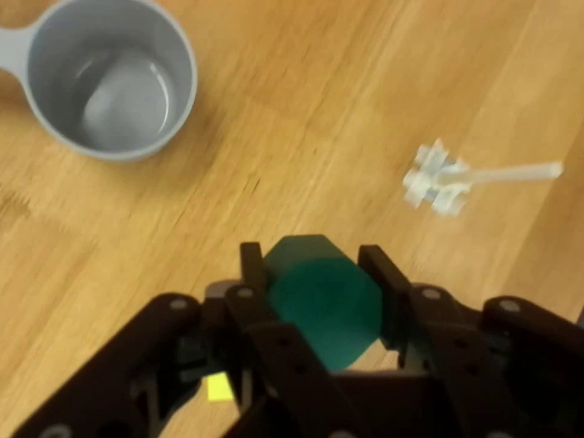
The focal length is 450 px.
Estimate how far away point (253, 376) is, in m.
0.099
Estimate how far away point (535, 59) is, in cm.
33.1
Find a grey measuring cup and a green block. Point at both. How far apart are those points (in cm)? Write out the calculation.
Grey measuring cup: pixel (101, 58), depth ≈ 27.7 cm
Green block: pixel (322, 291), depth ≈ 14.3 cm
Difference across the image ≈ 16.5 cm
Depth difference = 27.7 − 14.3 = 13.4 cm
Distance = √(difference across the image² + depth difference²) = √(16.5² + 13.4²) = 21.3 cm
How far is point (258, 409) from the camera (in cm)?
8.6
